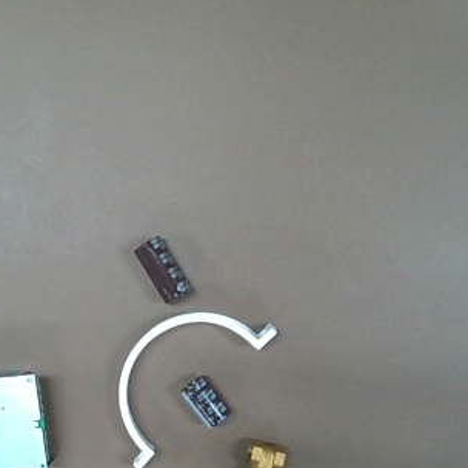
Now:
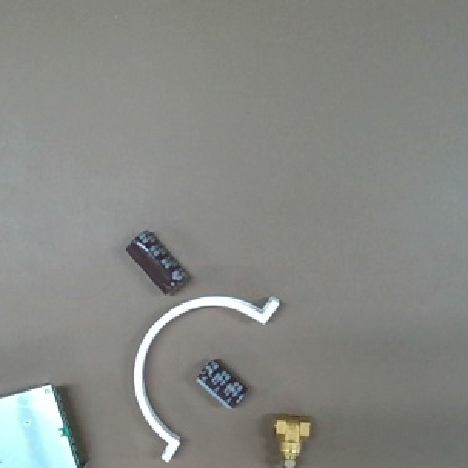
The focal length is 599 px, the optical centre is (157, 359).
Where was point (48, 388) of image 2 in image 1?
[31, 377]
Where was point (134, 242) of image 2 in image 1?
[144, 246]
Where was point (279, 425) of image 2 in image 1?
[255, 451]
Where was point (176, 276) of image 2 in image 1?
[180, 287]
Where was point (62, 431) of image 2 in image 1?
[37, 423]
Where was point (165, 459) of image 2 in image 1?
[136, 467]
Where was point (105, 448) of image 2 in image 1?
[77, 447]
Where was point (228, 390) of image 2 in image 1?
[212, 409]
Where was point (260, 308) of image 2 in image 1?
[257, 333]
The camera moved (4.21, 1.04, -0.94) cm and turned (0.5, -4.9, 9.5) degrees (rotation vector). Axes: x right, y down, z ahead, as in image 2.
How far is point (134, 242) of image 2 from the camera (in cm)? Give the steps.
Match in image 1: (144, 246)
Lens distortion: small
With the camera's turn undone = (144, 246) rotated by (-0.5, 4.9, -9.5) degrees = (177, 251)
Disparity in x = 177 - 134 = 43 px
Pixels from centre = 177 - 157 = 20 px
Depth = (focal length * move right - pixels from centre * move ahead) / disparity = (599 * 4.21 - 20 * (-0.94)) / 43 = (2521.79 - (-18.8)) / 43 = 2540.59 / 43 = 59.1 cm
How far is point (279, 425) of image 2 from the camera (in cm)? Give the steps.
Match in image 1: (255, 451)
Lens distortion: small
With the camera's turn undone = (255, 451) rotated by (-0.5, 4.9, -9.5) degrees = (323, 436)
Disparity in x = 323 - 279 = 44 px
Pixels from centre = 323 - 157 = 166 px
Depth = (focal length * move right - pixels from centre * move ahead) / disparity = (599 * 4.21 - 166 * (-0.94)) / 44 = (2521.79 - (-156.04)) / 44 = 2677.83 / 44 = 60.9 cm
